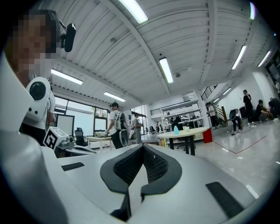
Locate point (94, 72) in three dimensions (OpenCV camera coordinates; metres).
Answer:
(-1.621, -1.384, 1.913)

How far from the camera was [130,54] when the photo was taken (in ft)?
5.108

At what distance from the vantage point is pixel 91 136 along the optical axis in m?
3.428

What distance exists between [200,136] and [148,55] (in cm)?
361.9

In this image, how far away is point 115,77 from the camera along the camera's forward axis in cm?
235.4

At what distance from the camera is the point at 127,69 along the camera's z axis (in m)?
2.063

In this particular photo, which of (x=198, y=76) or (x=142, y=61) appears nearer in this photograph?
(x=142, y=61)

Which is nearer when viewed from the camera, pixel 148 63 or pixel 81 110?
pixel 148 63

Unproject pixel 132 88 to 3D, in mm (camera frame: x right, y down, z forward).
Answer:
(-397, -1160, 3192)

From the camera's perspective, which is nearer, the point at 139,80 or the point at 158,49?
the point at 158,49

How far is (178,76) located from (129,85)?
205.7cm

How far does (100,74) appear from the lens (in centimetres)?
205.9

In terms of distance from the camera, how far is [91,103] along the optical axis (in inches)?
145.75

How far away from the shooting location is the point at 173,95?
11.815ft

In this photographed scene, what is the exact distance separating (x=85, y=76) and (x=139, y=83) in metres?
2.242

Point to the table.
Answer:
(183, 132)

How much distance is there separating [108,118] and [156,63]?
14.507 ft

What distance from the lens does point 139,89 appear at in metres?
3.352
